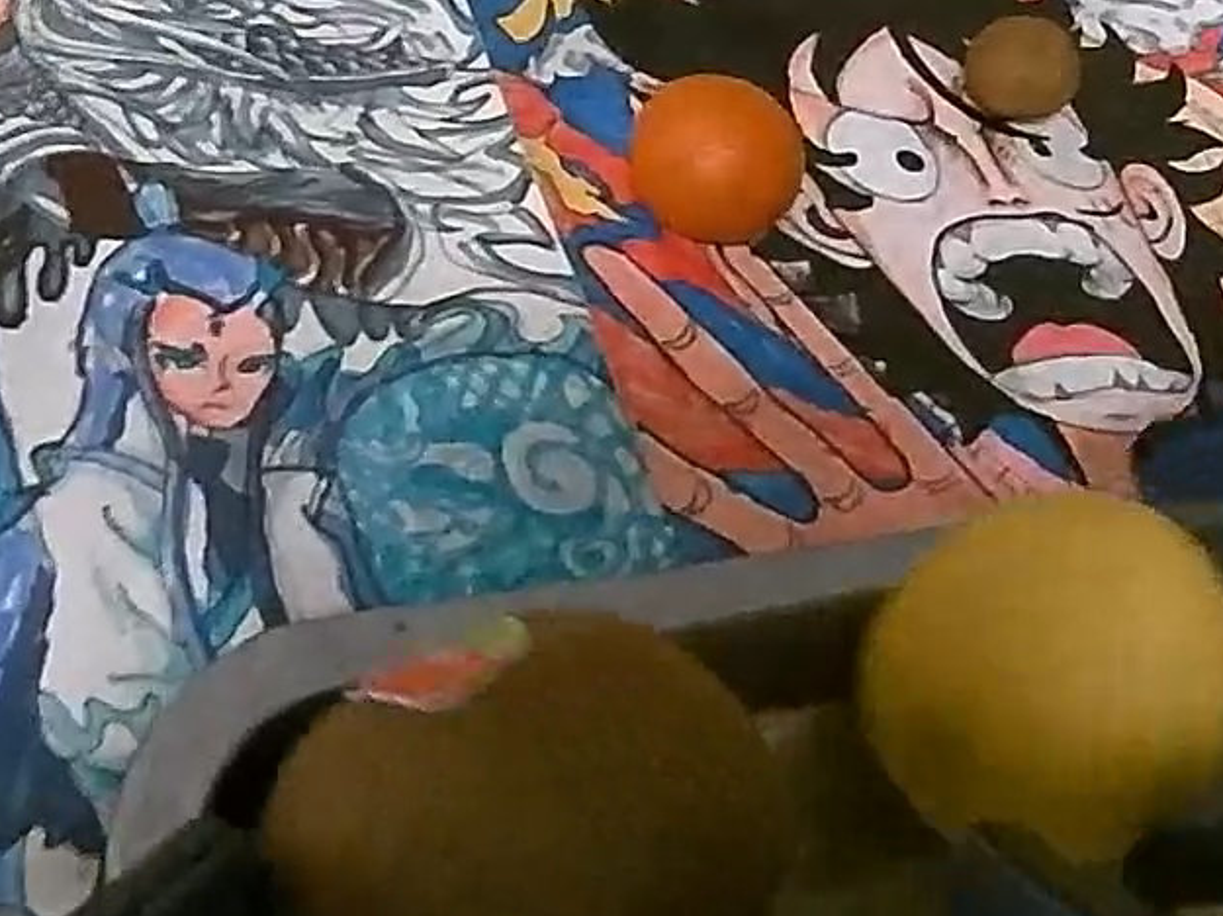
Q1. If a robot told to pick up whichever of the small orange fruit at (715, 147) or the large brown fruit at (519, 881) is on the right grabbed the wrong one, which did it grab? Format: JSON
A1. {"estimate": "the large brown fruit"}

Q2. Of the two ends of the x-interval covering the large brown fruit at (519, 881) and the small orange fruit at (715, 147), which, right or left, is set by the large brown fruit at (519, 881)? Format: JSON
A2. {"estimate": "left"}

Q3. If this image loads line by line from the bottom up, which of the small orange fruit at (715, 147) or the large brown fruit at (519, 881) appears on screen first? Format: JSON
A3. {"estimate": "the large brown fruit"}

